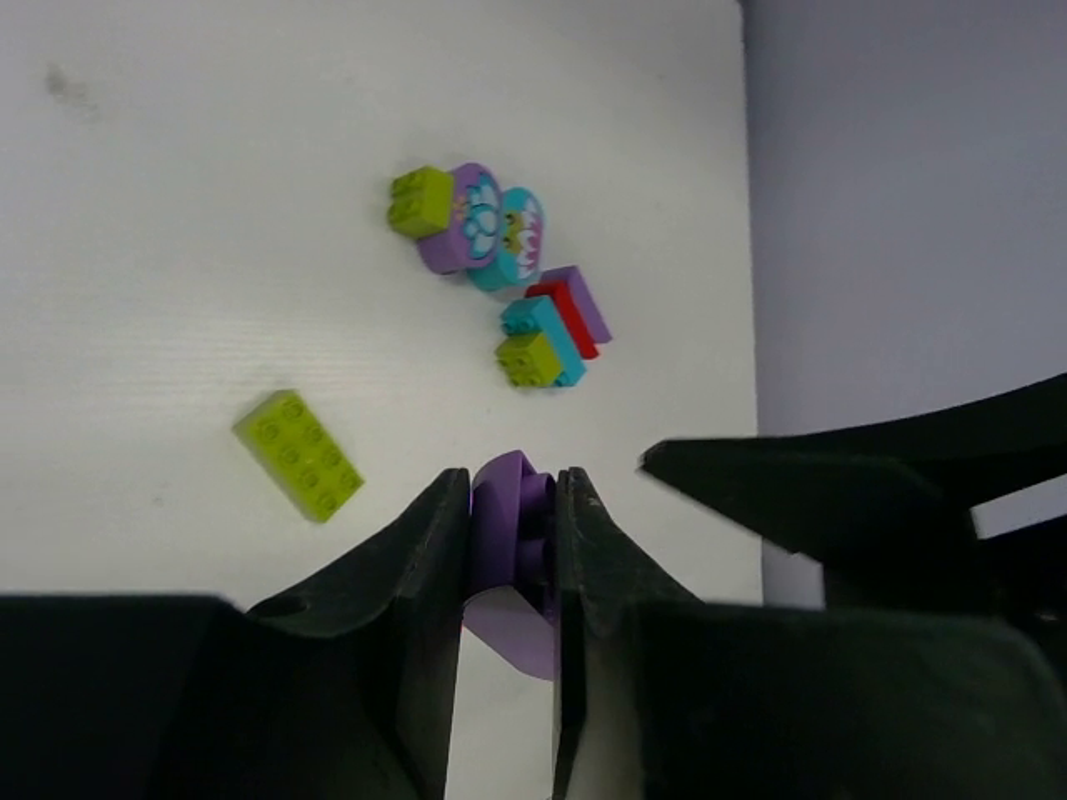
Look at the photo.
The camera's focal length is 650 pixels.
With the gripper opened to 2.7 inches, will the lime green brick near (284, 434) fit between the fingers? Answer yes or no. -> Yes.
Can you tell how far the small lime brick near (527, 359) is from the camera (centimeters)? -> 42.0 centimeters.
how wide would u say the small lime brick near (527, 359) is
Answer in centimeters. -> 3.6 centimeters.
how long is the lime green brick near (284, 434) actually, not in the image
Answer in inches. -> 2.6 inches.
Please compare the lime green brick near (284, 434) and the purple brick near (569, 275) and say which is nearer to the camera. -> The lime green brick.
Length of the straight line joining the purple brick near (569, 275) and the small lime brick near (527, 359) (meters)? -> 0.070 meters.
